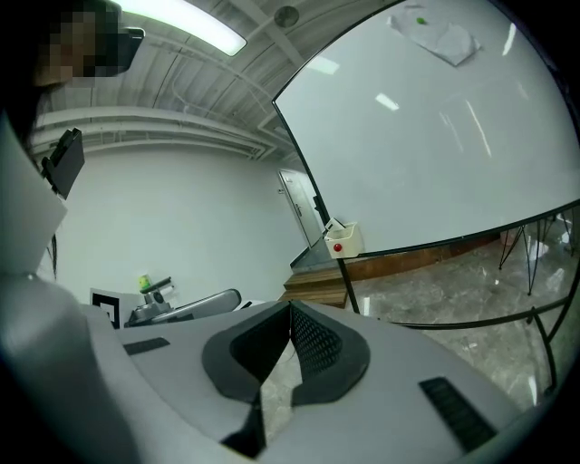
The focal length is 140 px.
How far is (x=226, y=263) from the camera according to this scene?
1492mm

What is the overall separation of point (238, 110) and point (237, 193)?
1.27 meters

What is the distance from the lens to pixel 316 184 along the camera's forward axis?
598mm

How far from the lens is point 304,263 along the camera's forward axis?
2.45 meters

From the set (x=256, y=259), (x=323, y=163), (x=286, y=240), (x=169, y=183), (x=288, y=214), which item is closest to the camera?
(x=323, y=163)

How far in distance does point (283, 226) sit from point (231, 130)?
5.837 ft

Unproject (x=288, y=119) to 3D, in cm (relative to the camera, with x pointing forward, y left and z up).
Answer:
(55.5, 1.1, 55.5)

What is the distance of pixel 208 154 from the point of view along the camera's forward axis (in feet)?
5.59

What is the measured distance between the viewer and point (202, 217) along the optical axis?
1424 mm

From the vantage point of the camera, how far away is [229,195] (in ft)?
5.99

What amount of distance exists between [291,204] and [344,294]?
2.20m

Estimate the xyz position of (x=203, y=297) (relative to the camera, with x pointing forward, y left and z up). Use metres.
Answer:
(1.163, 0.879, -0.656)

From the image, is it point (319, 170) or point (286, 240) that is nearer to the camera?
point (319, 170)

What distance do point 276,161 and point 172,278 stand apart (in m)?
3.19

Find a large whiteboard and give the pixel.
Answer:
(436, 136)

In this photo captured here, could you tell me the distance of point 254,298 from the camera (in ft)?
5.33

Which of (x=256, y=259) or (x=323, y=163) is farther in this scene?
(x=256, y=259)

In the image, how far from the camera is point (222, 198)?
171.0 cm
